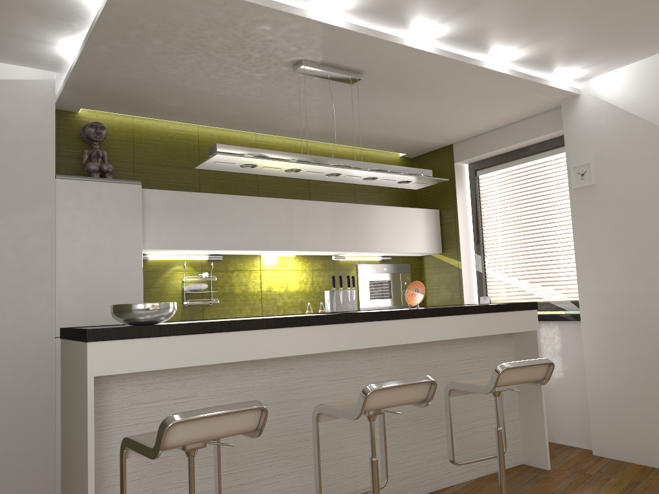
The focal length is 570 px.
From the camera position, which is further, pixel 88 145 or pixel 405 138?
pixel 405 138

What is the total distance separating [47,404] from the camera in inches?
135

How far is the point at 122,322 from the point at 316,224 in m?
2.32

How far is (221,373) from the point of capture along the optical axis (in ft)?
9.39

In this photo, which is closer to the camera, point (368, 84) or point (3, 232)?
point (3, 232)

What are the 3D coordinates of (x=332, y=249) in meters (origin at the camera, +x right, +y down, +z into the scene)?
(0.02, 0.02, 4.87)

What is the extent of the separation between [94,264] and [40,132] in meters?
0.89

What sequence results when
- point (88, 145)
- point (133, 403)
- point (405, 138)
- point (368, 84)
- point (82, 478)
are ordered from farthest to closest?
point (405, 138) → point (88, 145) → point (368, 84) → point (133, 403) → point (82, 478)

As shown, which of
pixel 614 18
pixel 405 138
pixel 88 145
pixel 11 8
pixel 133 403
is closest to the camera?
pixel 133 403

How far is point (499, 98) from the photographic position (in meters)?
4.30

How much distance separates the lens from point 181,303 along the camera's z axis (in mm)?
4430

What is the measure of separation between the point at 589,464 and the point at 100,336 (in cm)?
336

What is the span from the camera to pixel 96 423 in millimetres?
2515

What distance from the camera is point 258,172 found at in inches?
133

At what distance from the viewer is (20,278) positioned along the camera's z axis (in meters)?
3.42

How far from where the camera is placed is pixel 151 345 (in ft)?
8.15

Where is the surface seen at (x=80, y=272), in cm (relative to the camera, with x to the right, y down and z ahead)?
(-158, 16, 361)

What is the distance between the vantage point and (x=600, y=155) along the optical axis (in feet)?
13.6

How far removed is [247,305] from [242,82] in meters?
1.85

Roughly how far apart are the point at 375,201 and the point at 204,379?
3210 mm

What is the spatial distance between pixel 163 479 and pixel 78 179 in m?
2.01

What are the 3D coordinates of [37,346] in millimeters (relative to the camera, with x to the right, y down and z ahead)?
(-1759, 598, 3432)

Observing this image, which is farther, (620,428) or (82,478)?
(620,428)
